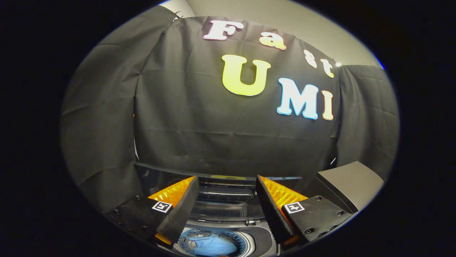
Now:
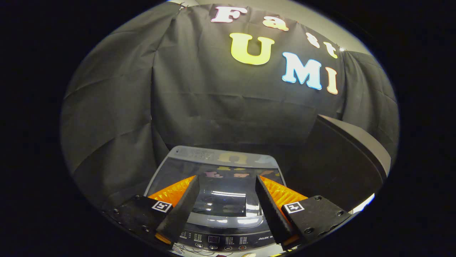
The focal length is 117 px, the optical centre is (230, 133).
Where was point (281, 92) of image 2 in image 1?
[275, 127]
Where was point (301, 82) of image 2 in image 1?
[297, 113]
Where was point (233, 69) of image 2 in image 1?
[224, 102]
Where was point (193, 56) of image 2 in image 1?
[180, 86]
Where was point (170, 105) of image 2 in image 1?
[155, 142]
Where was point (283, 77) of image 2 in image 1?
[278, 110]
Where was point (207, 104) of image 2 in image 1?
[195, 142]
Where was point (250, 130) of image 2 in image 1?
[241, 168]
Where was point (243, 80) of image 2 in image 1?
[235, 114]
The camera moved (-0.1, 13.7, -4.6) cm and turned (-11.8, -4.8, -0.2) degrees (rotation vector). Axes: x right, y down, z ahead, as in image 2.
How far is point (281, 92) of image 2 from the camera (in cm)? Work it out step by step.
Same point in image 1: (275, 127)
Lens distortion: too large to triangulate
Estimated depth ≈ 73.3 cm
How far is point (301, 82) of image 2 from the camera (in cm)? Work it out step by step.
Same point in image 1: (297, 113)
Lens distortion: too large to triangulate
Estimated depth ≈ 68.3 cm
